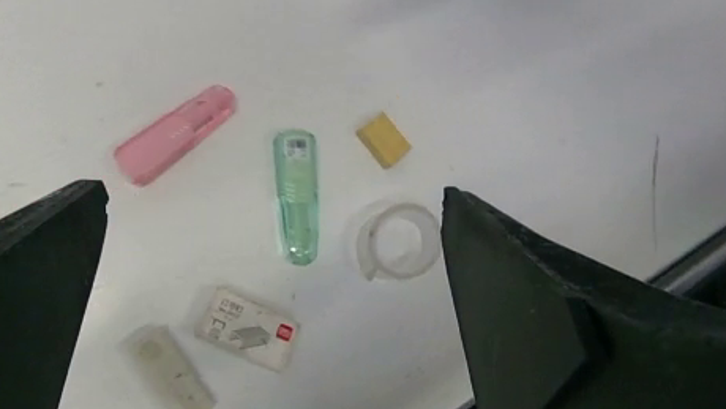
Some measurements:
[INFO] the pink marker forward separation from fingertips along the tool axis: 0.157 metres
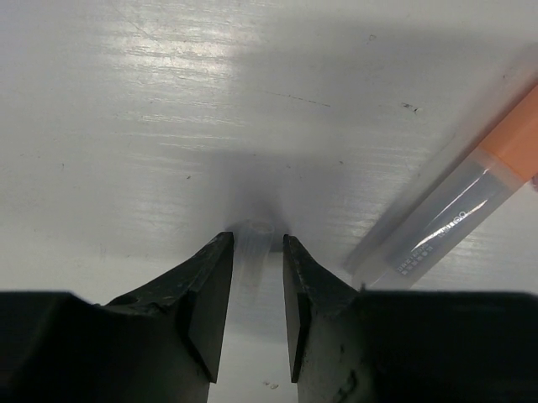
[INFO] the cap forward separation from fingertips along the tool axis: 0.013 metres
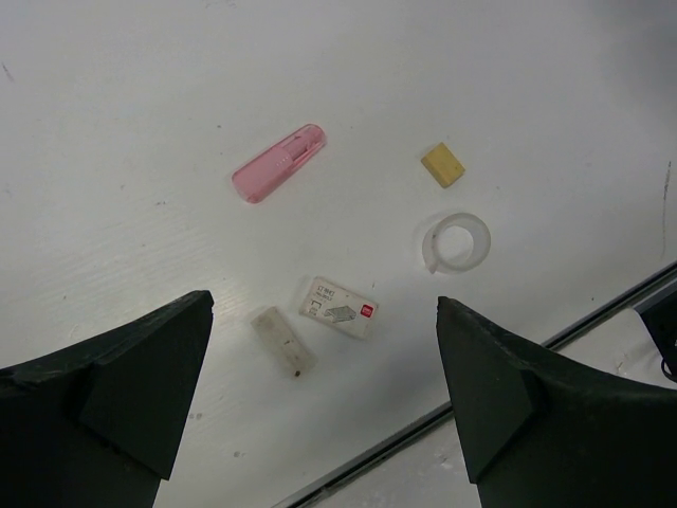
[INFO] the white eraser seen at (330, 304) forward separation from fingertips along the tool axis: 0.090 metres
